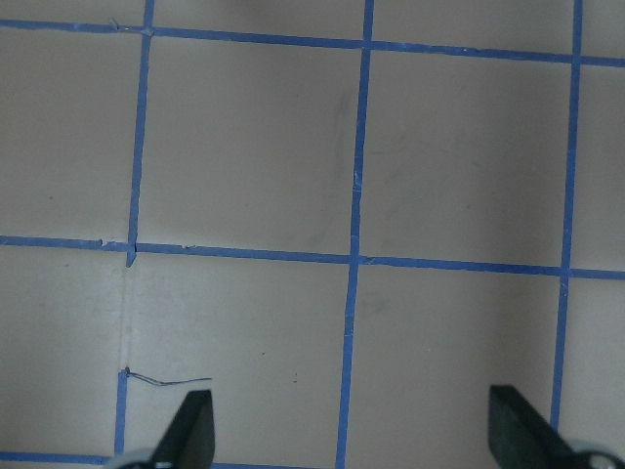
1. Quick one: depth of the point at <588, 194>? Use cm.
51.0 cm
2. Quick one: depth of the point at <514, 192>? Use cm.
50.8 cm
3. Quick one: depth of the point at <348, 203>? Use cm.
50.5 cm
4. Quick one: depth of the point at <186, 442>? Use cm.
11.5 cm
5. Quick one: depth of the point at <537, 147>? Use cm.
50.9 cm
